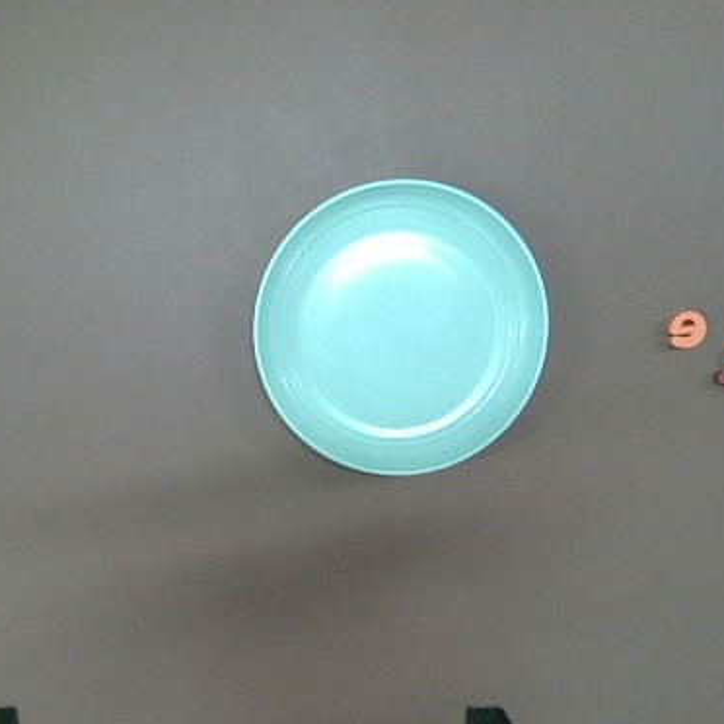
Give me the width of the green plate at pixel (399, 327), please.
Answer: roughly 0.197 m
